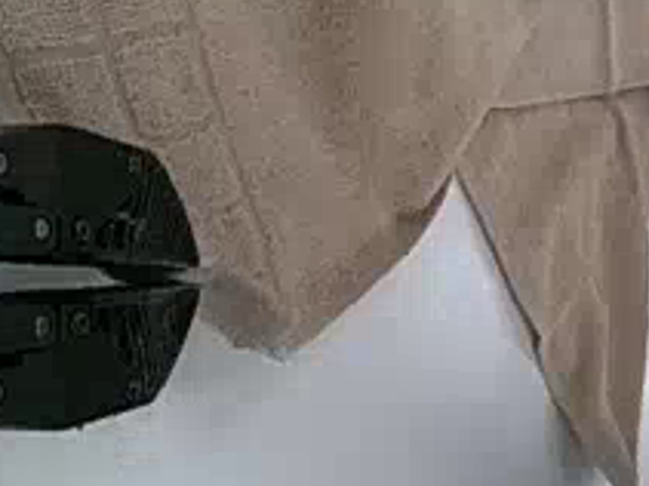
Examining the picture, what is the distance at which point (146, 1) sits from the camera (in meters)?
0.217

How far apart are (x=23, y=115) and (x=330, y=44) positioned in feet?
0.371

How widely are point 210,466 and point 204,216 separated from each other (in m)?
0.091

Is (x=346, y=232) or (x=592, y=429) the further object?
(x=592, y=429)

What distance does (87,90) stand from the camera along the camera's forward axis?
0.690 feet

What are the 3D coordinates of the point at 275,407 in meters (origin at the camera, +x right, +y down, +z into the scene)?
(-0.019, 0.066, 0.269)

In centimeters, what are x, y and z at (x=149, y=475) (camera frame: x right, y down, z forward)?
(-5.8, 7.9, 23.2)

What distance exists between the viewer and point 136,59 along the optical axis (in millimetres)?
217

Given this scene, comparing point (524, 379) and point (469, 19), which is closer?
point (469, 19)

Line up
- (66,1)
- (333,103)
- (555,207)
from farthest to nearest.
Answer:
(555,207) > (333,103) > (66,1)

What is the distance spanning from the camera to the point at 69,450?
21.4 centimetres

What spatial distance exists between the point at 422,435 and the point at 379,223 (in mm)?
123

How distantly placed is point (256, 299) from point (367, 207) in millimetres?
71

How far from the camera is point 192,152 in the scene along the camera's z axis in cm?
23.2

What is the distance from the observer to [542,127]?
383mm

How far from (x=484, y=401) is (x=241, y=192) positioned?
213mm

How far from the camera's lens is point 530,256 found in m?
0.391

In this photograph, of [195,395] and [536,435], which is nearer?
[195,395]

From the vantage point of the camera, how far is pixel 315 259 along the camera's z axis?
269 millimetres

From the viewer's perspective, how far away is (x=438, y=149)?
0.957 ft

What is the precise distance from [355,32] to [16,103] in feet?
0.407

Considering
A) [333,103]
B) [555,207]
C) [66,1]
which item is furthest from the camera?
[555,207]

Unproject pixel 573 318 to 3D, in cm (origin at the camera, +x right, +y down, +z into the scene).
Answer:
(16.9, 5.1, 43.2)
